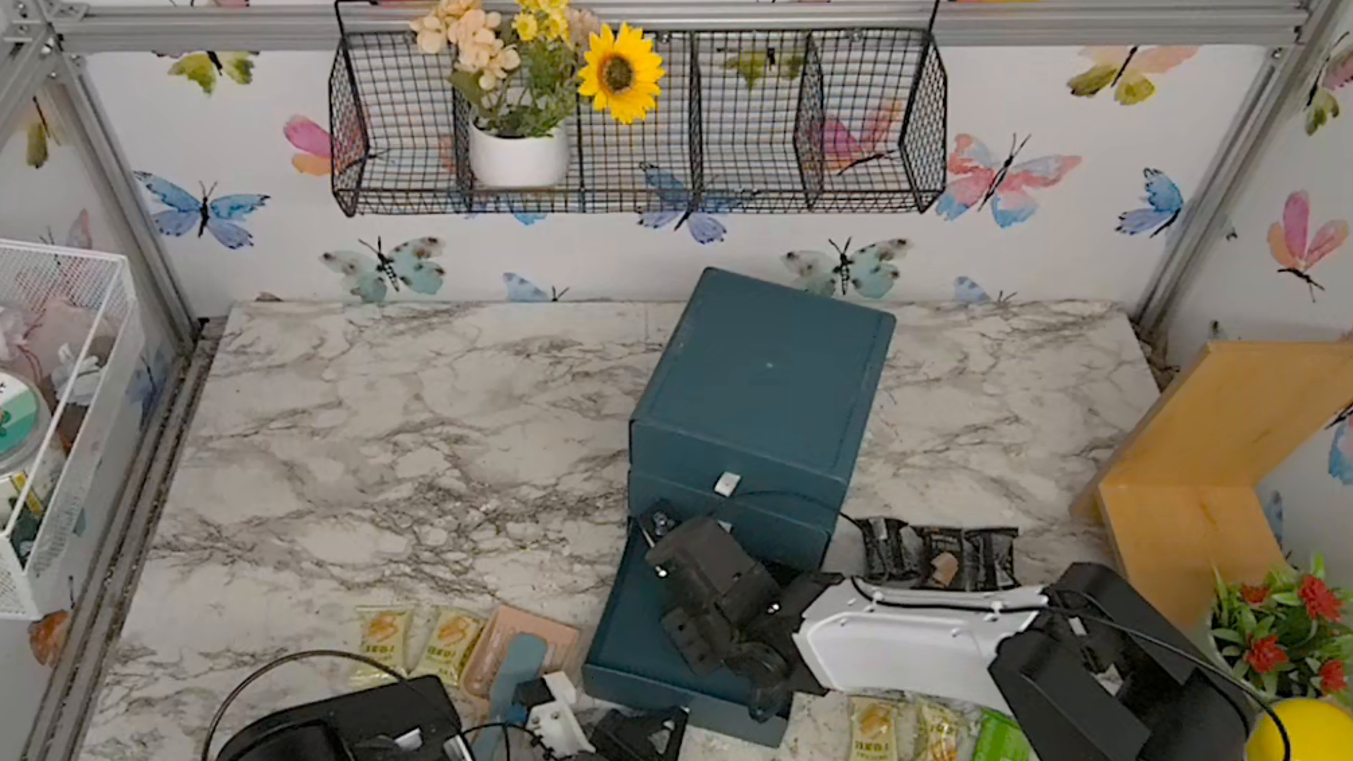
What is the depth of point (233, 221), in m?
1.16
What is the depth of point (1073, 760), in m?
0.51
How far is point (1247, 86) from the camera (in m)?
1.02
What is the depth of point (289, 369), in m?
1.19
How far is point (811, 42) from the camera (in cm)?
93.9
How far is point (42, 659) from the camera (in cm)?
99.0
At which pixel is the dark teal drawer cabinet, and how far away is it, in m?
(763, 405), 0.858 m
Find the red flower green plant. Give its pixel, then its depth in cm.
(1291, 633), 76.2 cm
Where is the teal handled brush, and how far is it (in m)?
(522, 662), 0.944 m
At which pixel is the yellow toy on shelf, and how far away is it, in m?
(1324, 736), 0.722 m
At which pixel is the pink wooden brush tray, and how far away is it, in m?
(484, 670), 0.943 m
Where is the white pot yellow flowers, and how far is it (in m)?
(523, 66), 0.876 m
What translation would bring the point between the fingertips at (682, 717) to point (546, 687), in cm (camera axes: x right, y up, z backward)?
-11.7, 3.3, 2.8
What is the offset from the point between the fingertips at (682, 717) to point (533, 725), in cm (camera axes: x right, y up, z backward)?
-12.7, 0.7, 4.8
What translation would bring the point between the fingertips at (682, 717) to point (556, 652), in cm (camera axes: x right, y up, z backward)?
-11.5, 3.9, -7.7
